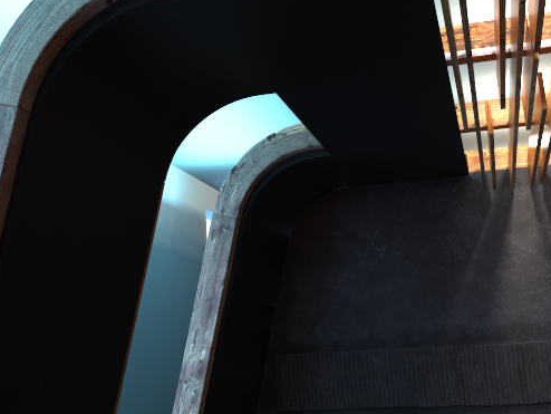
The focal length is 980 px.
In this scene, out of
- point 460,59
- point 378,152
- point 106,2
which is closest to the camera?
point 106,2

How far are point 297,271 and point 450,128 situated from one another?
2504mm

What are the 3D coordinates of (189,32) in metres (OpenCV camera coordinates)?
(-0.36, -0.73, 4.07)

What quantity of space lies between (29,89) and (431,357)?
5114 mm

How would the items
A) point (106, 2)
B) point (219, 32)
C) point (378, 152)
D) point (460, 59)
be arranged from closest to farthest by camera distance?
point (106, 2)
point (219, 32)
point (460, 59)
point (378, 152)

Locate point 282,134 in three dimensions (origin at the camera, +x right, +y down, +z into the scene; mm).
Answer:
(49, -505, 6817)

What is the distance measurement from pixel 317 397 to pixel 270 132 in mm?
2189

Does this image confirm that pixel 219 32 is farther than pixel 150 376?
No

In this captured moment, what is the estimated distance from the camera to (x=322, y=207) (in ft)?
27.5

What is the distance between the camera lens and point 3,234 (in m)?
3.67

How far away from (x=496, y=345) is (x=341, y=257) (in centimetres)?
136

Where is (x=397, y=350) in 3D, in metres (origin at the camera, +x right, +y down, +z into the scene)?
(0.95, 1.12, 8.07)

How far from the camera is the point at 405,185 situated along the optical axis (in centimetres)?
826

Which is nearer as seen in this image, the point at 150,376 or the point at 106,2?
the point at 106,2

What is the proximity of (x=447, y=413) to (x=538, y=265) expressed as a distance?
52.9 inches

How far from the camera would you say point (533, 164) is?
7037 millimetres

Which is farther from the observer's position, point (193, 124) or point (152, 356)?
point (152, 356)

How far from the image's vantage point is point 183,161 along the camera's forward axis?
928 centimetres

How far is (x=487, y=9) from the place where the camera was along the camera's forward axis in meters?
5.66

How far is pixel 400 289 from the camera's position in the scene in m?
8.16

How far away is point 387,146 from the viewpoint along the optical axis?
21.9 ft

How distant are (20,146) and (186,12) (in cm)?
85

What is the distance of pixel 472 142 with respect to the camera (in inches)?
365
